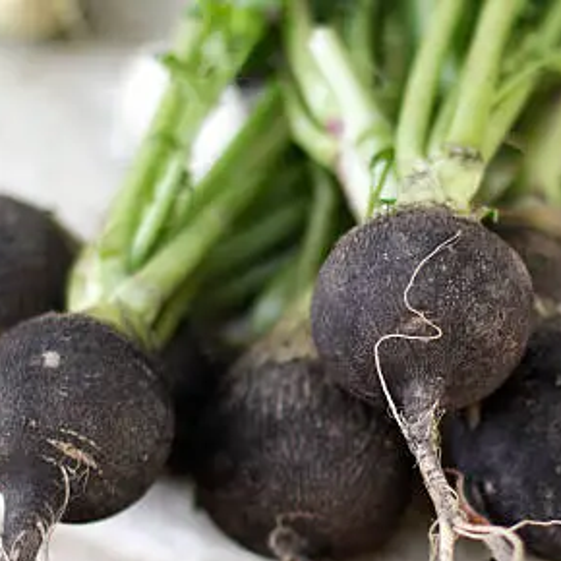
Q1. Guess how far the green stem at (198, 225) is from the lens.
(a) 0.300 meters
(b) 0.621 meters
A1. b

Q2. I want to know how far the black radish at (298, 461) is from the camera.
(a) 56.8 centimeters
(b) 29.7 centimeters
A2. a

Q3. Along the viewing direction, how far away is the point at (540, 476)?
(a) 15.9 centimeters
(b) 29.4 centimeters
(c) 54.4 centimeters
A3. c

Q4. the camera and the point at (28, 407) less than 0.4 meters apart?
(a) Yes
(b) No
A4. b

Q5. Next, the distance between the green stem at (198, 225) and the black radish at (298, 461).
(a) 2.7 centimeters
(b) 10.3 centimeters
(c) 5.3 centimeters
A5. b

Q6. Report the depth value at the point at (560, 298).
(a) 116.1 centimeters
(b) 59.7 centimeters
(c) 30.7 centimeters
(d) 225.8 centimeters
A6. b

